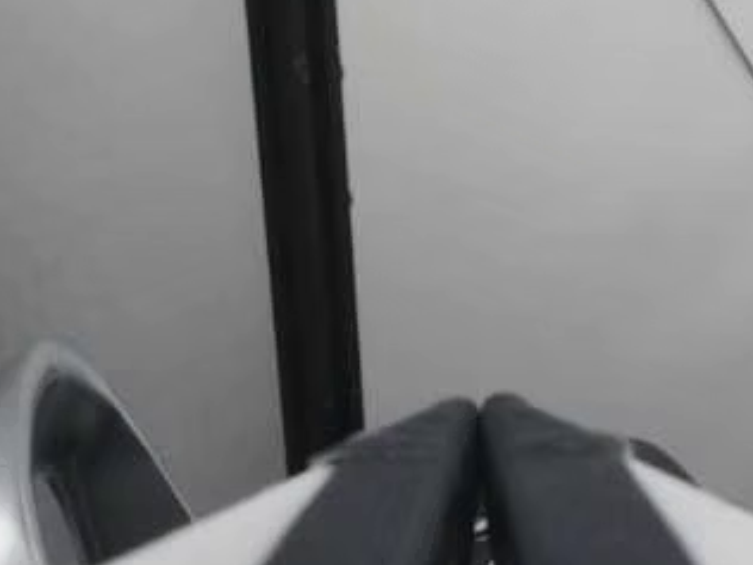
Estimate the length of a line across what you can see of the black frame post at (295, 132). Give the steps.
True span ≈ 2.6 cm
Endpoints: (259, 136), (344, 129)
Span in pixels = √((344 − 259)² + (136 − 129)²) = 85 px
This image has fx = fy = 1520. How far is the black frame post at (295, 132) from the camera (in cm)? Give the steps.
Distance from the camera = focal length × true span ÷ span in pixels = 1520 × 2.6 ÷ 85 = 46.5 cm
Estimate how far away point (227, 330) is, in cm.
45.6
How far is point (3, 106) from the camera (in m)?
0.38
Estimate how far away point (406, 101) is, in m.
0.48
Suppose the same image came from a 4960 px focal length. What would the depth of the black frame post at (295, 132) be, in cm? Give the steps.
Distance from the camera = focal length × true span ÷ span in pixels = 4960 × 2.6 ÷ 85 = 151.7 cm
